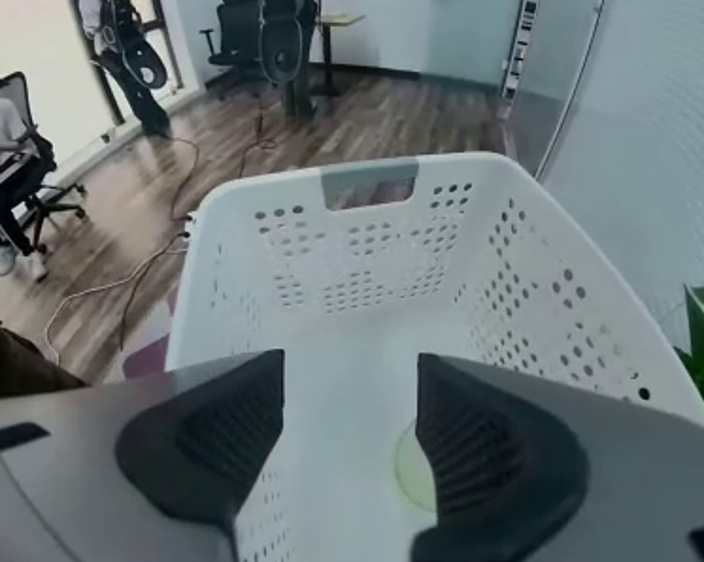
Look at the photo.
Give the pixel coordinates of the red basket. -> no red basket in view
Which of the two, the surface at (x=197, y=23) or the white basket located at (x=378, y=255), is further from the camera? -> the surface at (x=197, y=23)
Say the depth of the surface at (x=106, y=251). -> around 1.39 metres
